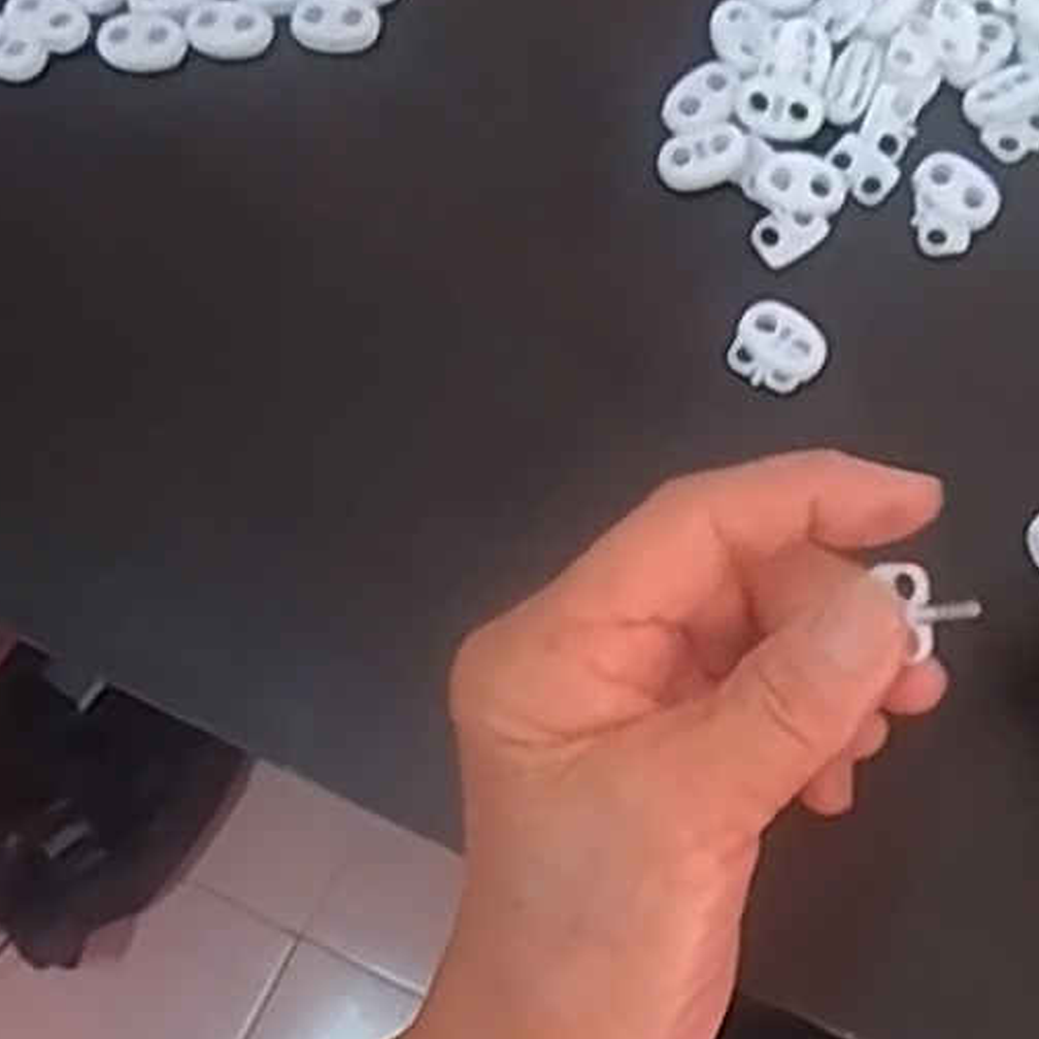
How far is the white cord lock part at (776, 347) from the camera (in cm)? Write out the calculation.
Edges: (735, 327), (823, 368)
Actual span ~ 2.3 cm
Span in pixels = sqrt((823 - 735)**2 + (368 - 327)**2) = 97 px
Focal length ~ 1420 px
Depth = focal length * actual span / span in pixels = 1420 * 2.3 / 97 = 33.7 cm
